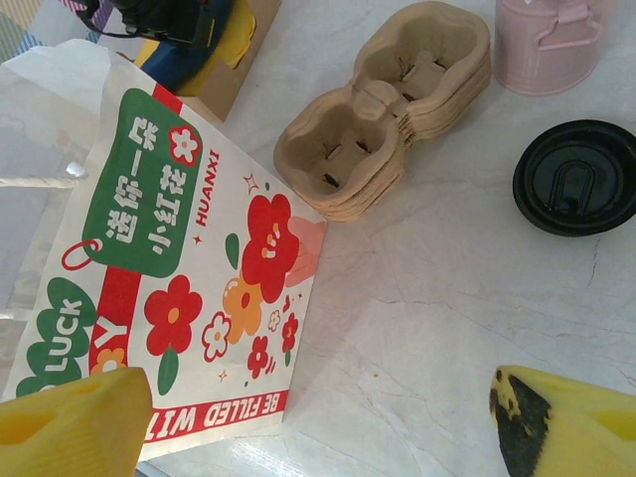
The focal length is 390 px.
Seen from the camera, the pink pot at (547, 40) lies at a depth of 12 inches.
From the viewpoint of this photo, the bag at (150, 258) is 8 inches away.
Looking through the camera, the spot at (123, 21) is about 17 inches away.
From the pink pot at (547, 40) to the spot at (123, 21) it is 17 inches.
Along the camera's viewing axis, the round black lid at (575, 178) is 12 inches out.
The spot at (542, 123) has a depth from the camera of 14 inches.
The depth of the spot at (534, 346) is 12 inches.
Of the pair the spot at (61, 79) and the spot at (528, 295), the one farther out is the spot at (528, 295).
